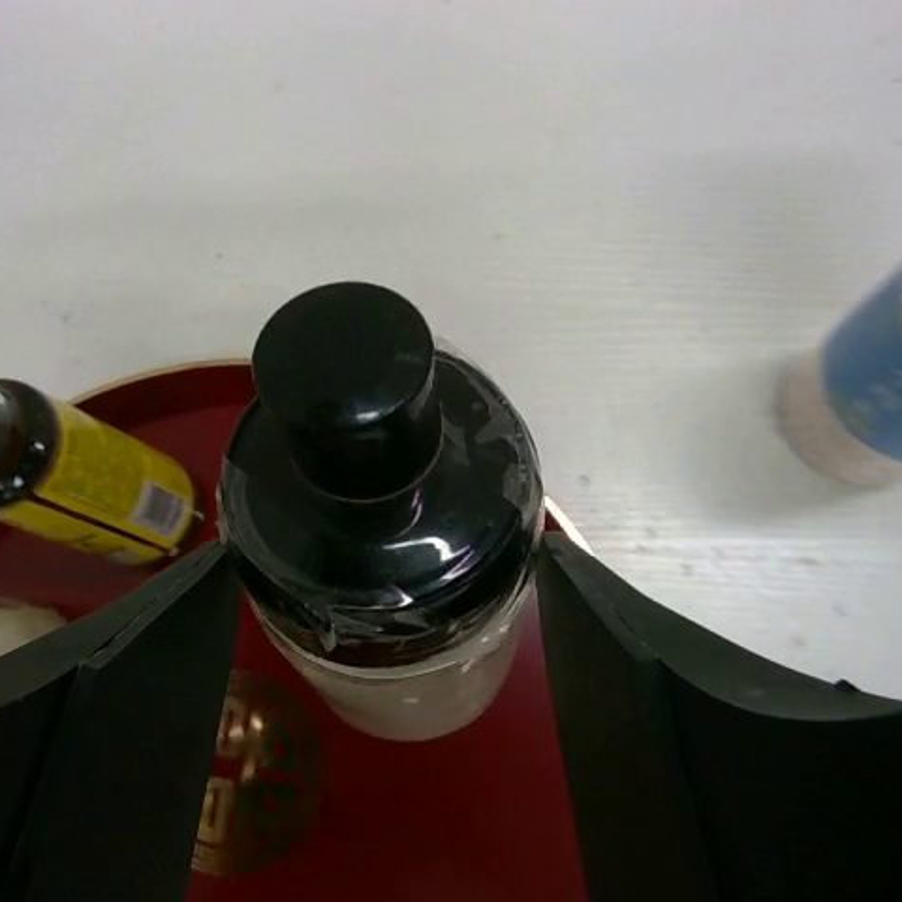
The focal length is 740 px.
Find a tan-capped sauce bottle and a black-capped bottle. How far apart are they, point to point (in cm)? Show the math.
Tan-capped sauce bottle: pixel (6, 451), depth: about 18.5 cm
Black-capped bottle: pixel (382, 489), depth: about 11.4 cm
Offset in the image plane: about 9.8 cm
Depth offset = 18.5 - 11.4 = 7.1 cm
Total distance = sqrt(offset in the image plane^2 + depth offset^2) = sqrt(9.8^2 + 7.1^2) = 12.1 cm
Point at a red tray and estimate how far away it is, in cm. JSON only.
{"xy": [320, 808], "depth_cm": 26.3}
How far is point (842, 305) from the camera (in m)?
0.29
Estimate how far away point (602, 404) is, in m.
0.29
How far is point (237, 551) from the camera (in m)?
0.13
